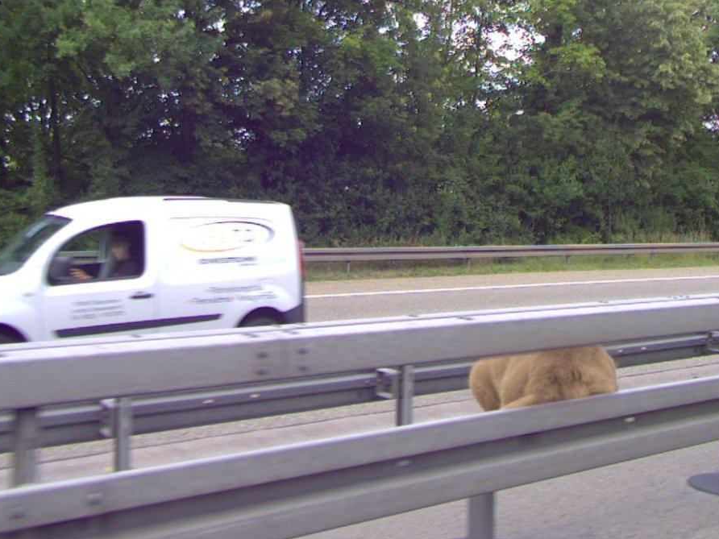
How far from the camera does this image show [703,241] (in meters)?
28.6

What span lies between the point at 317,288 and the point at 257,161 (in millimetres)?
13255

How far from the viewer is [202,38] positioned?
17.7 m

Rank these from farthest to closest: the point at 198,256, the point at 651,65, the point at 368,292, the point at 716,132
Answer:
the point at 716,132 → the point at 651,65 → the point at 368,292 → the point at 198,256

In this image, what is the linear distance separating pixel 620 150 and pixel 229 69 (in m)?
15.0

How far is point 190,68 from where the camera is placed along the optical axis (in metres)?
17.1

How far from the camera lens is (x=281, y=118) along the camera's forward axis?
19811 mm

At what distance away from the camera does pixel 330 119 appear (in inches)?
852

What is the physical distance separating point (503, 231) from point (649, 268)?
5.11m

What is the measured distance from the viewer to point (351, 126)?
2251 cm

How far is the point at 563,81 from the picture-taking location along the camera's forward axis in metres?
28.4

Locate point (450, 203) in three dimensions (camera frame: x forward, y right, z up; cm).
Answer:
(2526, 282, 203)

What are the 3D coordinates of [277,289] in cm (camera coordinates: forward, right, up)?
(838, -88, -21)

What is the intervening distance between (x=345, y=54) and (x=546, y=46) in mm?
9383

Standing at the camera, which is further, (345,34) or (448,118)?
(448,118)

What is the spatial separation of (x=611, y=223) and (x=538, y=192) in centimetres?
394

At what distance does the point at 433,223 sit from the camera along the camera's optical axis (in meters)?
24.6

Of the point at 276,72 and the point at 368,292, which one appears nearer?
the point at 368,292

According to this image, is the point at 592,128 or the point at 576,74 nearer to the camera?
the point at 592,128

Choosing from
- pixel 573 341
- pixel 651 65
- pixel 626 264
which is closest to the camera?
pixel 573 341

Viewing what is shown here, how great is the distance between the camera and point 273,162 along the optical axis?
72.5 ft

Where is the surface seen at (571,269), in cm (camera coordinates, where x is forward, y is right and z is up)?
(2223, 572, 3)

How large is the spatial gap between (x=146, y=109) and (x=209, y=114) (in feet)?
5.04
